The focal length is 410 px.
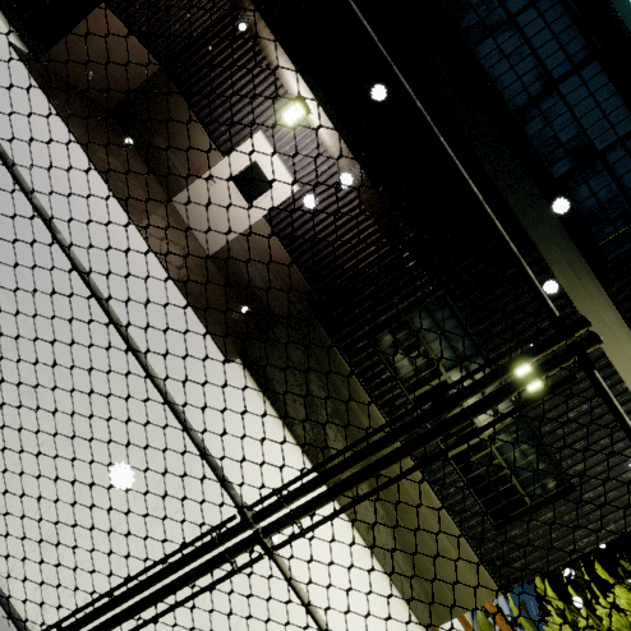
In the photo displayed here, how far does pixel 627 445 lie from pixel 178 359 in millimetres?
7061

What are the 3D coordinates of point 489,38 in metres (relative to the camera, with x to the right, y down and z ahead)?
(2.65, -4.22, 6.42)

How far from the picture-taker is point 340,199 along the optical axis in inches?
341

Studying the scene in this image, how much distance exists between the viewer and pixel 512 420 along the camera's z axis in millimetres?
6829

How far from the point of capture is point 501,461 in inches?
272

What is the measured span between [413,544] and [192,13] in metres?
10.8

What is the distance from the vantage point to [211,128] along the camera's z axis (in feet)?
29.0

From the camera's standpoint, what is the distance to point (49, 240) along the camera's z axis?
4332 millimetres

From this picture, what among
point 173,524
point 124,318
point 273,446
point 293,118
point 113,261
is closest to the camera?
point 173,524

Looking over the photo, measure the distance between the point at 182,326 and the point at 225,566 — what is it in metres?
3.29

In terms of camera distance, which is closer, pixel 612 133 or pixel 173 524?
pixel 173 524

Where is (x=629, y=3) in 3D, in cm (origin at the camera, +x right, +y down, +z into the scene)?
(439, -437, 592)

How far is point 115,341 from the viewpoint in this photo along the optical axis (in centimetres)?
429

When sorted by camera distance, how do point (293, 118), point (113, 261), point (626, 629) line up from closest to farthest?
1. point (113, 261)
2. point (293, 118)
3. point (626, 629)

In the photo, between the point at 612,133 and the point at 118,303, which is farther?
the point at 612,133

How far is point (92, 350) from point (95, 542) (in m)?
1.79

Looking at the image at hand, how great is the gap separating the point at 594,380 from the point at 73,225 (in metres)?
5.41

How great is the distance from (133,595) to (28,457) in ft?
4.41

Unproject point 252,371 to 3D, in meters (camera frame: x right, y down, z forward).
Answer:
(-1.12, 0.98, 7.08)

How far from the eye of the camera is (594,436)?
658 centimetres

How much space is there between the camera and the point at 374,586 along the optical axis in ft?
21.1

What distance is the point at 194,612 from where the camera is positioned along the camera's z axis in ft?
10.2
